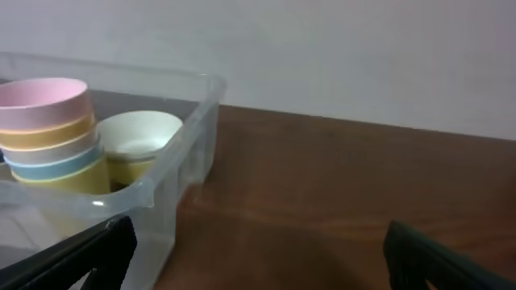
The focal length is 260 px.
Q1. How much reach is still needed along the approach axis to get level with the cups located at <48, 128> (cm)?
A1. 11.6 cm from the fingertips.

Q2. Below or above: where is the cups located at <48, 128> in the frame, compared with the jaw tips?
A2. The cups located at <48, 128> appears above the jaw tips in the frame.

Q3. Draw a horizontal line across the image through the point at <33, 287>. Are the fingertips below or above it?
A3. In the image, the fingertips are above the point at <33, 287>.

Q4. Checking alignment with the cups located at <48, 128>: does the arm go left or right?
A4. From what I can see, left.

